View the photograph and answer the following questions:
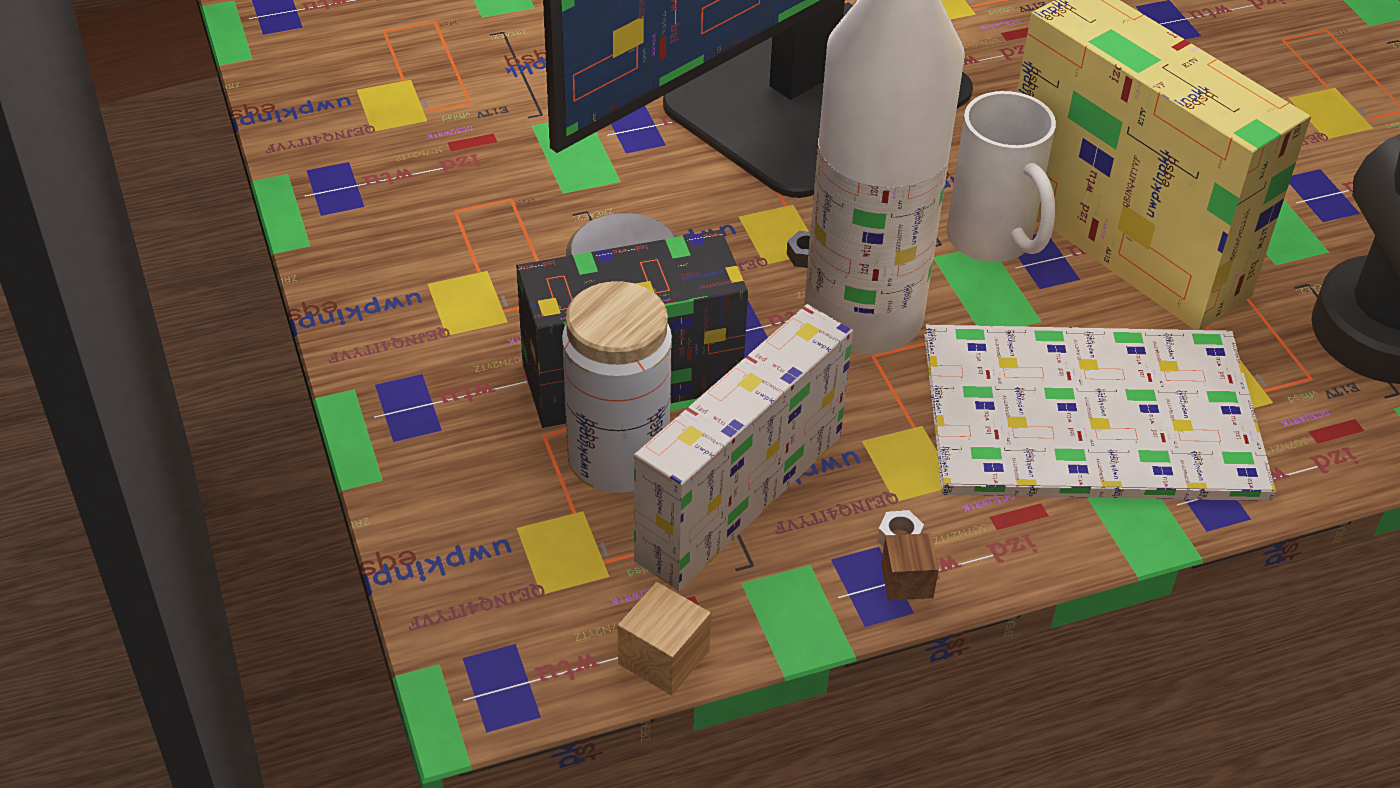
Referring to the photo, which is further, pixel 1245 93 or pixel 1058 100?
pixel 1058 100

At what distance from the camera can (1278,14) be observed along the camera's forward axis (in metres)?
1.628

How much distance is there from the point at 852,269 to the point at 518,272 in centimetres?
22.8

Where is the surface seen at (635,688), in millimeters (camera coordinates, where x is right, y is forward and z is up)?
(-39, 1126, -178)

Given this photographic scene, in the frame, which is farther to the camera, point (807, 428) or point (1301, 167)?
point (1301, 167)

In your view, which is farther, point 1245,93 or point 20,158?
point 1245,93

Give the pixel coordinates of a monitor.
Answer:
(683, 44)

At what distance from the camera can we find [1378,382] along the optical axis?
1320mm

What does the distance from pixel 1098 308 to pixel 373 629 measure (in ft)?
3.628

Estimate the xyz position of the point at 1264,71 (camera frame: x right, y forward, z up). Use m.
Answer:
(0.477, 1.570, 0.272)

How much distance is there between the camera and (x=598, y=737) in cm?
110.8

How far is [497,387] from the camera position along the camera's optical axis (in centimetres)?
129.6

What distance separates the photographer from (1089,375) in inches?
51.31

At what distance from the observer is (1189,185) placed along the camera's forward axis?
128.8 centimetres

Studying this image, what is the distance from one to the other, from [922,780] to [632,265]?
1.000 meters

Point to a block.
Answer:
(664, 638)

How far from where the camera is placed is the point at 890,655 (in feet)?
3.790

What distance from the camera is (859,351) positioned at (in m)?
1.326

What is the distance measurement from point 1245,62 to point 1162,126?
34.3 centimetres
